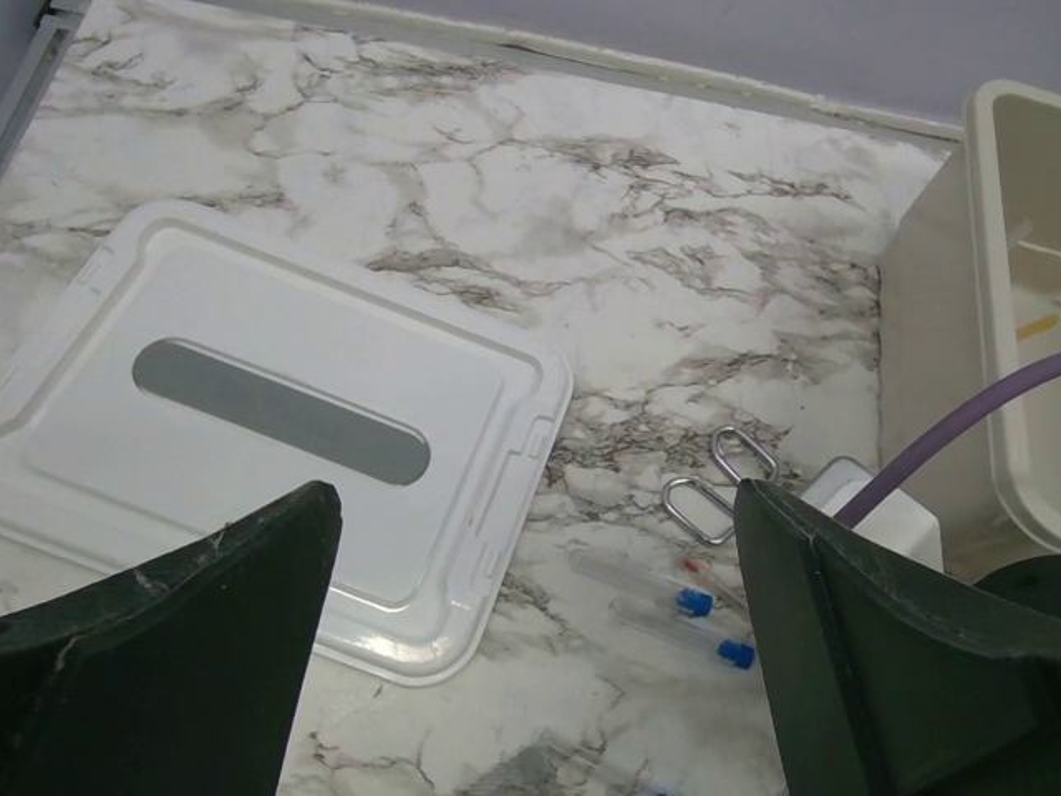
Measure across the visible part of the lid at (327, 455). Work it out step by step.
Real size ≈ 28.9 cm
Endpoints: (26, 342), (520, 527)
Size in pixels = sqrt((520 - 26)^2 + (527 - 342)^2) = 528 px
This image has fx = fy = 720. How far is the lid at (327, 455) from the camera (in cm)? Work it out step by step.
Distance from the camera = focal length * real size / size in pixels = 720 * 28.9 / 528 = 39.4 cm
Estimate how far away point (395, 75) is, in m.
0.531
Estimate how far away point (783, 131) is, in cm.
58.4
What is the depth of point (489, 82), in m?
0.547
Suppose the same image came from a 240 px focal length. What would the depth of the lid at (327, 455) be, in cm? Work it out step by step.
Distance from the camera = focal length * real size / size in pixels = 240 * 28.9 / 528 = 13.1 cm
